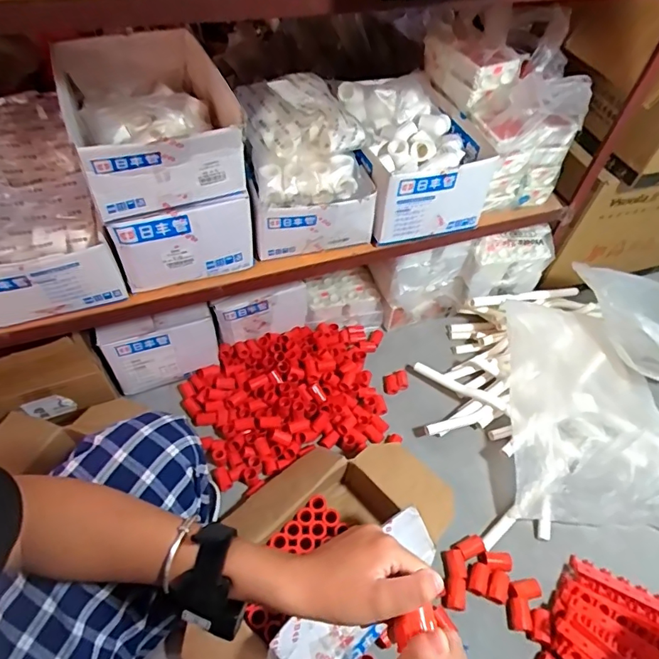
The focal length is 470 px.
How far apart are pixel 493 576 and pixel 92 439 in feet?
2.245

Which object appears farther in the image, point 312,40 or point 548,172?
point 312,40

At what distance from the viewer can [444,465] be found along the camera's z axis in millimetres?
950

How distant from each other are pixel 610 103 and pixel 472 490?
32.14 inches

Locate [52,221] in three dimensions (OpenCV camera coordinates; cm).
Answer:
(-37.2, -14.5, 63.0)

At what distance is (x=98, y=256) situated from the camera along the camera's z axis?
64.3cm

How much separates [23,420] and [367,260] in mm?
676

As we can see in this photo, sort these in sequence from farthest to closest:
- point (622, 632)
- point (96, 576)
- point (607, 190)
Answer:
point (607, 190) > point (622, 632) > point (96, 576)

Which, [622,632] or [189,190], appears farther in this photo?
[622,632]

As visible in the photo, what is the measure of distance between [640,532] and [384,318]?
0.644 metres

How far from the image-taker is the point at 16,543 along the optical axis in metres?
0.326

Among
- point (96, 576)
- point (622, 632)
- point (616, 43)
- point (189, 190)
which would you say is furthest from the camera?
point (616, 43)

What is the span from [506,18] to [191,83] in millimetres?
521

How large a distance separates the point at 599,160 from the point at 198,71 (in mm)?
725

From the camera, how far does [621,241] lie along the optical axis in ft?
3.667

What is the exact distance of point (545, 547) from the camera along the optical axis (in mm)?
838

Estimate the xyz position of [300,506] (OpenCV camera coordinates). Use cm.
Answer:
(-4.8, 29.0, 77.0)

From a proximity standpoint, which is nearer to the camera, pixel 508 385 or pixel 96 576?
pixel 96 576

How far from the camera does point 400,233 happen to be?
0.822 m

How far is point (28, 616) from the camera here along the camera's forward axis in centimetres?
37.2

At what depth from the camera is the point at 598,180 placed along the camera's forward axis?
3.077 feet

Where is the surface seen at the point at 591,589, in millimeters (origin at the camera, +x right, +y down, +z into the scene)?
(429, 425, 769)

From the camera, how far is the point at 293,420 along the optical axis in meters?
0.911
